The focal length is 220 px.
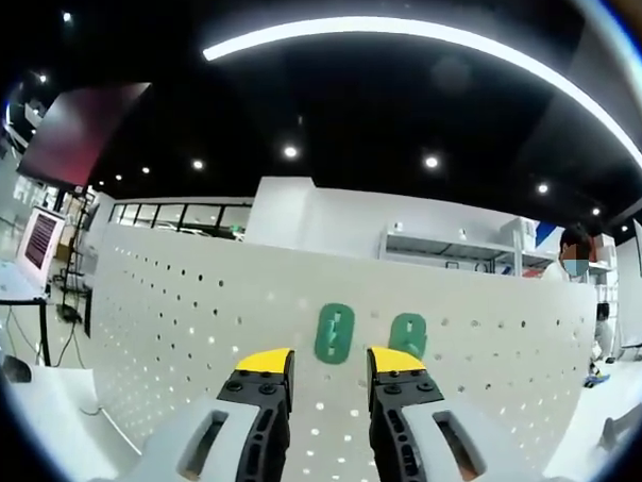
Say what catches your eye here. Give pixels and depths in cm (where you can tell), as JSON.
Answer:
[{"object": "monitor", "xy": [37, 237]}, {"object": "plate", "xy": [178, 322], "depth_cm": 17.7}]

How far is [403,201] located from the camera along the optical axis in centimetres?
272.9

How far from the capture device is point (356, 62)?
150.8 centimetres

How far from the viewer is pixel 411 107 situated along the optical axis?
5.942 ft

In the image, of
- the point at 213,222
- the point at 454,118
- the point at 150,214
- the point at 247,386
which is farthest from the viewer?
the point at 150,214

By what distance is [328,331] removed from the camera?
0.490ft

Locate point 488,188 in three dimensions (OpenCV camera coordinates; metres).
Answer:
(2.279, -0.731, 2.392)

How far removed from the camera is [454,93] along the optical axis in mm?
1478

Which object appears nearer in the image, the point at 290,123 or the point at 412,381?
the point at 412,381

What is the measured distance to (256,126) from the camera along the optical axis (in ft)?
7.980

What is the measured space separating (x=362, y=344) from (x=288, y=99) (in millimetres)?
2494

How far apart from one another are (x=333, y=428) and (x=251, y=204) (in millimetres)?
3794

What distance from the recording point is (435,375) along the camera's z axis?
0.406 feet

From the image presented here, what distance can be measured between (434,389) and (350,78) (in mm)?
2273

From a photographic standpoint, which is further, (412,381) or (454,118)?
(454,118)

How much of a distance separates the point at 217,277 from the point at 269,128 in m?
2.713

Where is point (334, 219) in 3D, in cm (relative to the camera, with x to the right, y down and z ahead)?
(16.6, -26.6, 280.7)

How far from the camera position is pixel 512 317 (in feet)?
0.394
